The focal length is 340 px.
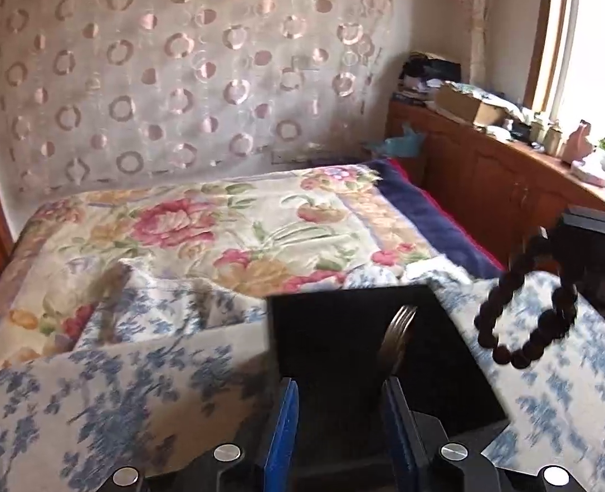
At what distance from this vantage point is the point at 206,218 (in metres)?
1.02

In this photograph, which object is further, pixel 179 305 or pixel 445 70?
pixel 445 70

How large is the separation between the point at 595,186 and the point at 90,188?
2476 mm

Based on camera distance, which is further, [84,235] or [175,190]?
[175,190]

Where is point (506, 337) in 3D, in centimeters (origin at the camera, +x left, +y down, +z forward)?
(-19.1, 8.1, 27.2)

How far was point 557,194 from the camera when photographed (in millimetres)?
1061

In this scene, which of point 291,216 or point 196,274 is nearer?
point 196,274

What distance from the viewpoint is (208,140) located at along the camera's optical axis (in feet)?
6.04

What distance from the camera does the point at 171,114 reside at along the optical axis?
1689 mm

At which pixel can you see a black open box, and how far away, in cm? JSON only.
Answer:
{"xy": [342, 336], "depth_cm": 24.2}

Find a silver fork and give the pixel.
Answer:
(398,339)

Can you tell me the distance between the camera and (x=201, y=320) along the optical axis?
0.64 metres

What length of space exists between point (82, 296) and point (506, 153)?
5.321 feet

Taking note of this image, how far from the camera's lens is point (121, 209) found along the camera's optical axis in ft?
3.51

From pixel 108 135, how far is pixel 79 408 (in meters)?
1.83

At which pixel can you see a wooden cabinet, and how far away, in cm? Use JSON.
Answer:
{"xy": [509, 185], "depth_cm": 129.7}

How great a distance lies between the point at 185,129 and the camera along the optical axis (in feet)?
5.79

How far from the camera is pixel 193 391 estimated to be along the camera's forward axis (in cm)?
22.3

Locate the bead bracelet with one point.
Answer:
(528, 313)

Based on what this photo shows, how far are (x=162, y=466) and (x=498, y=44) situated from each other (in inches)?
90.55

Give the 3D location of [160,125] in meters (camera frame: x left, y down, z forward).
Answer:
(0.783, -0.682, 1.699)
